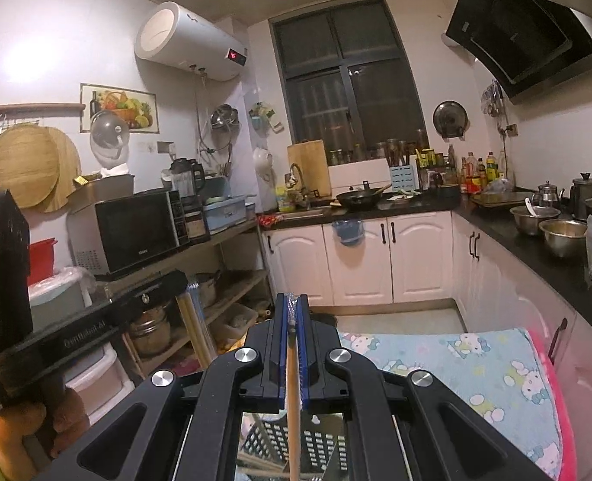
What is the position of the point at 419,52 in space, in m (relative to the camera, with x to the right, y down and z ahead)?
(1.032, -1.546, 1.610)

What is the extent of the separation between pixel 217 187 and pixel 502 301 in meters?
1.69

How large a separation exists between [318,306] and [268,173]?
115.0cm

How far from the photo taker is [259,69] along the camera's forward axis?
2076 millimetres

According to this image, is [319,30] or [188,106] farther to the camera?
[319,30]

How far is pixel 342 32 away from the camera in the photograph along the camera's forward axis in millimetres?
1865

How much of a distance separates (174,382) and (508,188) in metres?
1.83

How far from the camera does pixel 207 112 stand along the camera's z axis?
1.84 m

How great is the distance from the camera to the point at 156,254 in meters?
1.01

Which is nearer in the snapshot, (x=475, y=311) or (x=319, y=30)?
(x=475, y=311)

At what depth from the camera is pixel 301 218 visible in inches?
67.46

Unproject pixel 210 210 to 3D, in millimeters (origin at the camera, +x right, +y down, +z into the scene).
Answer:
(-474, -167, 1422)

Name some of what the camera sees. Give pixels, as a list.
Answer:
- wooden chopstick [292, 407]
- orange glove [30, 429]

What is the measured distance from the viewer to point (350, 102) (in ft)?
6.67

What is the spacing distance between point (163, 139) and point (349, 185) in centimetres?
144.4

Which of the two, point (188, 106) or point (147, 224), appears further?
point (188, 106)

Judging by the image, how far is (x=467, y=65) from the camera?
4.838 feet

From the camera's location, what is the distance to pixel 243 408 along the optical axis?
0.07m
